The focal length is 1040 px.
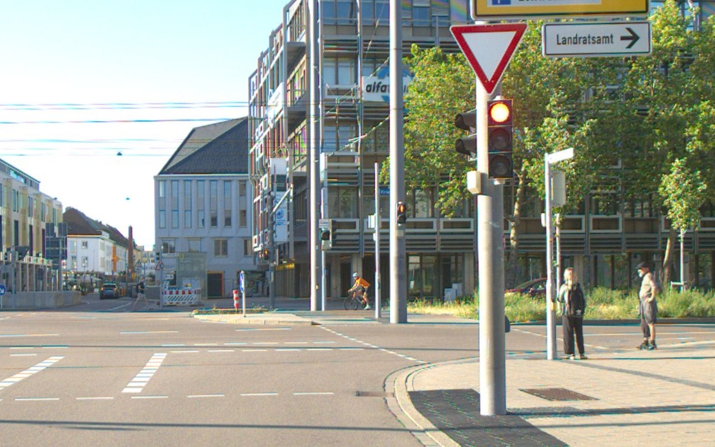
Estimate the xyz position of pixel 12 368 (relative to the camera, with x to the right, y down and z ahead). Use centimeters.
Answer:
(-569, 228, 1666)

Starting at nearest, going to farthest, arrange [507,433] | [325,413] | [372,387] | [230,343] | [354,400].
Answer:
1. [507,433]
2. [325,413]
3. [354,400]
4. [372,387]
5. [230,343]

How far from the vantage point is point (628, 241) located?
70.0 meters

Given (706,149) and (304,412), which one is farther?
(706,149)

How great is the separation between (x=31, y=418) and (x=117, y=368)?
6104 millimetres

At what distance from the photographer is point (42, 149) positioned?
35720 millimetres

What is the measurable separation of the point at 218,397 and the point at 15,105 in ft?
74.9

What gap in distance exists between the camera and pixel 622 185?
6987 centimetres

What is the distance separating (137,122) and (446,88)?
2775 centimetres

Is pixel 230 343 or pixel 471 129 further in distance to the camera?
pixel 471 129

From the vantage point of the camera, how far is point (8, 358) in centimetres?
1848

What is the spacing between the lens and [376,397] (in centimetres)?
1295

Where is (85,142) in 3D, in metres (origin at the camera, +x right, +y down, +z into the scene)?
(-8.78, -2.49, 33.06)

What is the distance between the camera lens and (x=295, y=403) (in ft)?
40.1

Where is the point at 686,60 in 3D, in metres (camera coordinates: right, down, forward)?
(22.06, -10.39, 72.45)

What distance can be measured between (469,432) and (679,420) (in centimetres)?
208

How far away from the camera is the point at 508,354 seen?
2019 centimetres

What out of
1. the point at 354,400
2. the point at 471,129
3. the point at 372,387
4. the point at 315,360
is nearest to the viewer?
the point at 354,400

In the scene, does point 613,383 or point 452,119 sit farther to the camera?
point 452,119

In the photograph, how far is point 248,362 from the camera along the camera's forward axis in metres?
18.0

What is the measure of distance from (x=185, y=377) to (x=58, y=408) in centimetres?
380

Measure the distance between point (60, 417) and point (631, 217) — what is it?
64230 millimetres

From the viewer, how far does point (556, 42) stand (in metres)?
11.4
